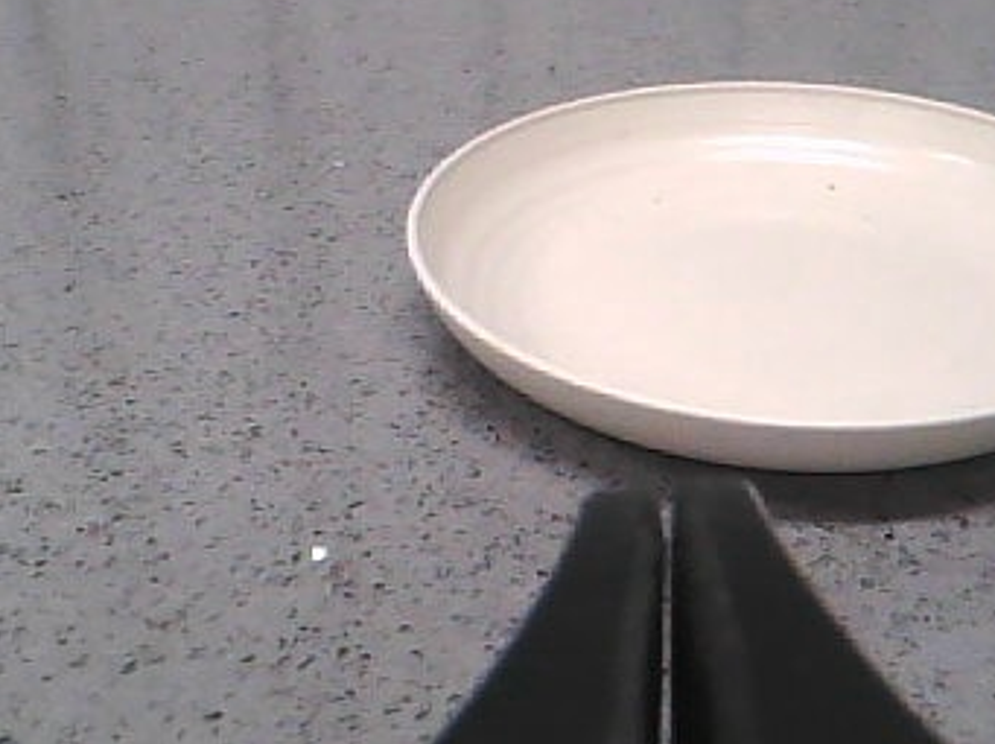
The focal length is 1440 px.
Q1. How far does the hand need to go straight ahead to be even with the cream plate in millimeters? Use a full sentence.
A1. The forward offset of the cream plate from the gripper's fingertips along the approach axis is 258 mm.

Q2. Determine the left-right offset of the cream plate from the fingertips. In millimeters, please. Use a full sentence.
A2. To line the gripper up with the cream plate, it needs to move 26 mm to the right.

